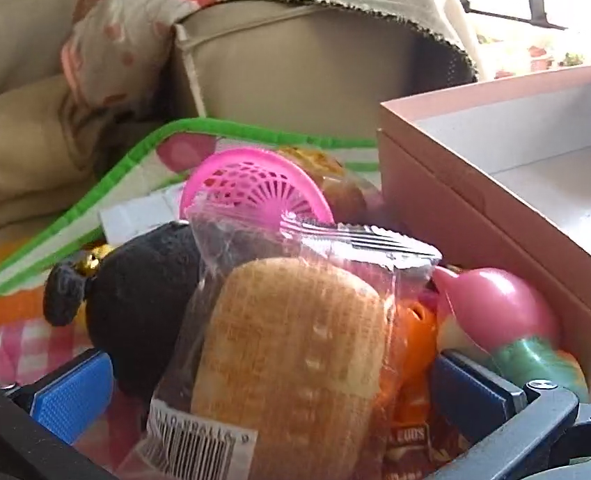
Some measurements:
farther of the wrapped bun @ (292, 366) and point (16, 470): The wrapped bun @ (292, 366).
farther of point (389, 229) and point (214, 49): Point (214, 49).
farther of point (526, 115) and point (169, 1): Point (169, 1).
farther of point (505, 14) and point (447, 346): Point (505, 14).
